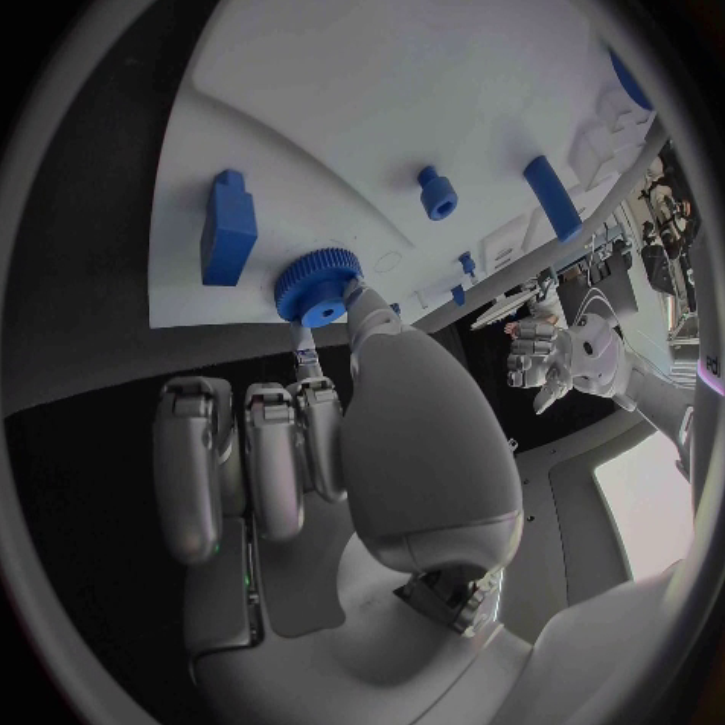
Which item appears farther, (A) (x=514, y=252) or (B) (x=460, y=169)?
(A) (x=514, y=252)

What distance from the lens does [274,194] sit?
64 mm

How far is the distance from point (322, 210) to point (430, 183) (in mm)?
47

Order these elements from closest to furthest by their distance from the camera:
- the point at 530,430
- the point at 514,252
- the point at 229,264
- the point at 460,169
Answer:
the point at 229,264 → the point at 460,169 → the point at 514,252 → the point at 530,430

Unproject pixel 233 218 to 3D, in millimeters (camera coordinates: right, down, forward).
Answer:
(-35, -31, 44)

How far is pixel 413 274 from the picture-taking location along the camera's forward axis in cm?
18.8

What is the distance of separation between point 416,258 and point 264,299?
12.0cm

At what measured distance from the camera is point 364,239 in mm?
114

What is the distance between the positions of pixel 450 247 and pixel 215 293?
177 mm

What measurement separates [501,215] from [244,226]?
18.1 cm

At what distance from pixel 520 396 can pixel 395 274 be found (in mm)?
3135

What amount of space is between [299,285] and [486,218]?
0.472ft

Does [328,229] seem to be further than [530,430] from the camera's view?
No

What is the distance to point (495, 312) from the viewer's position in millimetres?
1430

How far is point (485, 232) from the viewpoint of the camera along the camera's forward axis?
0.151m

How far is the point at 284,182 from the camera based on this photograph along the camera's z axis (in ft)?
0.201

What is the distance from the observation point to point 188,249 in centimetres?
6.4

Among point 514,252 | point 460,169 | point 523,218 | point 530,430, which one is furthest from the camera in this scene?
point 530,430

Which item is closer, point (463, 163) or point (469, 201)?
point (463, 163)

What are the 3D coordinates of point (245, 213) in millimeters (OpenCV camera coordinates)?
(-33, -34, 47)

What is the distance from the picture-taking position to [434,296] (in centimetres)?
28.1

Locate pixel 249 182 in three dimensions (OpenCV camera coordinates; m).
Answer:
(-0.039, -0.051, 0.055)

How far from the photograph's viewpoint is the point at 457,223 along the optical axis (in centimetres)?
12.1
